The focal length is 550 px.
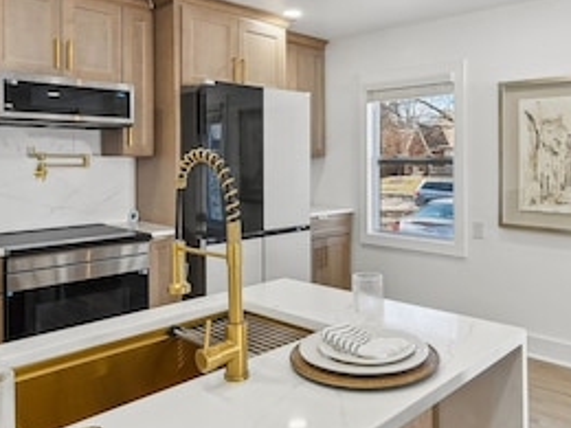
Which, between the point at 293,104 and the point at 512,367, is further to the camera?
the point at 293,104

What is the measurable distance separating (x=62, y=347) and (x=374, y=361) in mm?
771

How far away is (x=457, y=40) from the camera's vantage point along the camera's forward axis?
3.78 metres

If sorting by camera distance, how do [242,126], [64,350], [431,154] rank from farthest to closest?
[431,154] → [242,126] → [64,350]

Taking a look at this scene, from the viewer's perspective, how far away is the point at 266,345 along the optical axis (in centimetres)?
160

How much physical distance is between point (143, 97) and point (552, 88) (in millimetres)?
2577

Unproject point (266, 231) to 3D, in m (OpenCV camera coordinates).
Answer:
(-0.11, 0.09, 3.61)

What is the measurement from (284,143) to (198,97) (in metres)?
0.69

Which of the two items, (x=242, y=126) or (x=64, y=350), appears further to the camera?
(x=242, y=126)

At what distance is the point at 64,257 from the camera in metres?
2.87

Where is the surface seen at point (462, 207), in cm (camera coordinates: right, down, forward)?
(127, -7, 388)

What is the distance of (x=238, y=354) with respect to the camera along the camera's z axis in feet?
4.02

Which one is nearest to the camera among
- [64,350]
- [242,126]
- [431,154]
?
[64,350]

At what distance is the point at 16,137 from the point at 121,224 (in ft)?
2.64

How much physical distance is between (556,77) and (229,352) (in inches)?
118

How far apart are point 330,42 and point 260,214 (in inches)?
75.1

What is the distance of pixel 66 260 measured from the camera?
2880mm

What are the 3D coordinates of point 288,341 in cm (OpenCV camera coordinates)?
(2, 35, 162)

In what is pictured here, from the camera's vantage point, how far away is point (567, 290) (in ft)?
11.3

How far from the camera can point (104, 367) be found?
1514 millimetres

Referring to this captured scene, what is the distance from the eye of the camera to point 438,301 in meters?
4.14

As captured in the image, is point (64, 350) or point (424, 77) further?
point (424, 77)

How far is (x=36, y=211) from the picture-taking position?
3365 millimetres
